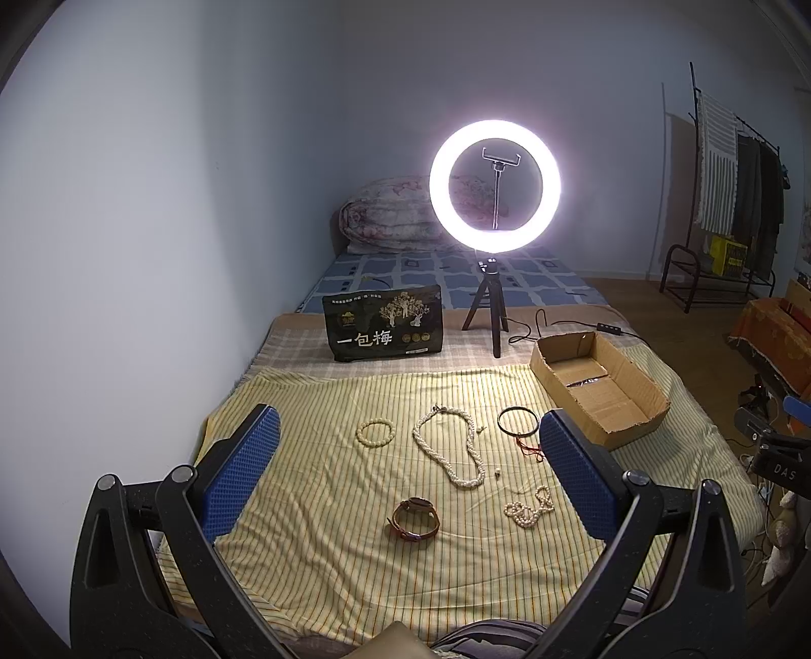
Measure longest side of the black bag located at (367, 323). In millimetres, please. Leave out the unit. 234
What's the depth of the black bag located at (367, 323) in this frame? In millimetres, please. Leave out the unit. 624
Determine the physical width of the black bag located at (367, 323). In millimetres, please. Leave out the unit. 139
Based on this photo, what's the distance between the black bag located at (367, 323) and the cardboard box located at (612, 401)? In millimetres, please. Leave out the unit. 503
Is the cardboard box located at (612, 401) or is the wristwatch located at (415, 504) the farther one from the camera? cardboard box
